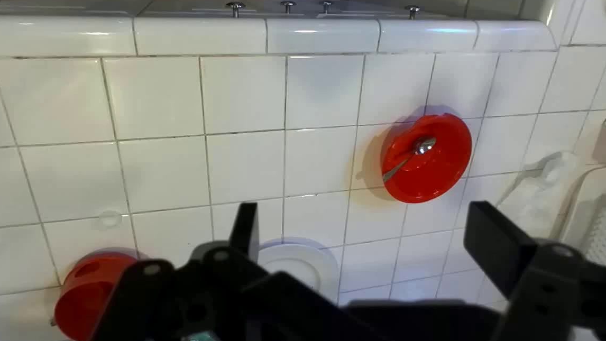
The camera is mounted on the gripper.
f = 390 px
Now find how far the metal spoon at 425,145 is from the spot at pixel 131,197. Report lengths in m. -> 0.435 meters.
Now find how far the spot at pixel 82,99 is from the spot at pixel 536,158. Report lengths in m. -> 0.728 meters.
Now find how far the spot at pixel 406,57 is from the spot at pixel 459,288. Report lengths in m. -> 0.521 meters.
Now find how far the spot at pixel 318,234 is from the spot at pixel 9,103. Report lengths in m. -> 0.461 meters.
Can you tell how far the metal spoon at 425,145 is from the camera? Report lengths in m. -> 0.596 meters.
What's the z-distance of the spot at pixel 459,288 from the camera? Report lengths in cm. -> 82.1 centimeters.
